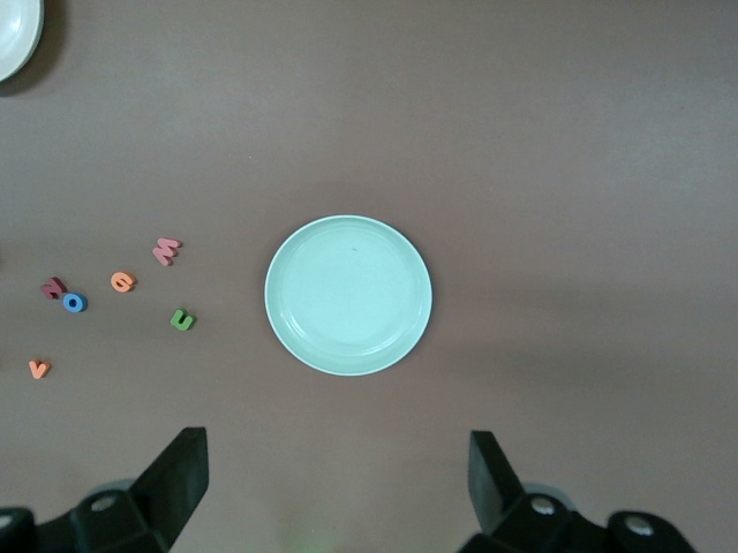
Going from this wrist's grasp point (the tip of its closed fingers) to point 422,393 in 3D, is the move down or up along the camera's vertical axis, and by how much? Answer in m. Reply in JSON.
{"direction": "down", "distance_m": 0.090}

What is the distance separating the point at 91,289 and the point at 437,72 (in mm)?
502

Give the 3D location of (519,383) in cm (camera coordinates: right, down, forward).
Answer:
(18.9, 13.4, 57.0)

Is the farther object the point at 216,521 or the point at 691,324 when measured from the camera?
the point at 216,521

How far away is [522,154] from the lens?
0.506 meters

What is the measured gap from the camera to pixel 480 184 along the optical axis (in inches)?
20.31

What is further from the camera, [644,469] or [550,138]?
[644,469]

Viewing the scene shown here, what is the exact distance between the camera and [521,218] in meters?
0.522

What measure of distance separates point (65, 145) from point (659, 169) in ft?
2.278

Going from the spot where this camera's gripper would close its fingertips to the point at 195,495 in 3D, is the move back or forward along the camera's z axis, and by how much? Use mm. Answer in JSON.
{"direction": "back", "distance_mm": 25}

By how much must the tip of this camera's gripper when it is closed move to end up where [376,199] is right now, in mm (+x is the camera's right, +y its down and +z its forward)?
(16, -152, 362)

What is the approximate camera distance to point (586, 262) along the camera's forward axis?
53.0cm

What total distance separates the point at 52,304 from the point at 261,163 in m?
0.338

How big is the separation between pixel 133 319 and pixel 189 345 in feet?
0.261

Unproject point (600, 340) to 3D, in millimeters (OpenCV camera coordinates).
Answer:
(284, 77, 551)

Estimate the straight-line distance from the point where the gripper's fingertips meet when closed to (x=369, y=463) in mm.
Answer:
485

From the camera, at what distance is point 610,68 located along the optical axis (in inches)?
18.92

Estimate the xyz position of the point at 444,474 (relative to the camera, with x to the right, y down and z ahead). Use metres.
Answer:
(0.099, 0.267, 0.606)

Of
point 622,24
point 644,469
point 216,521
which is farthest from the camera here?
point 216,521

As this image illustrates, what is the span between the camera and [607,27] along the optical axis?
0.472m

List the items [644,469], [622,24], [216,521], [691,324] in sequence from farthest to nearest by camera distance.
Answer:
[216,521] → [644,469] → [691,324] → [622,24]

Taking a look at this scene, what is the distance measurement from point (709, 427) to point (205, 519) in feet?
2.295

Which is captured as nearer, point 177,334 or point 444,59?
point 444,59

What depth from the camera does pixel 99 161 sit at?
0.531 metres

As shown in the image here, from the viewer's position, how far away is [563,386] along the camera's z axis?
568mm

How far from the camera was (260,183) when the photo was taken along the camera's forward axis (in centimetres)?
52.8

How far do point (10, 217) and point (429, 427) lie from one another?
0.596 meters
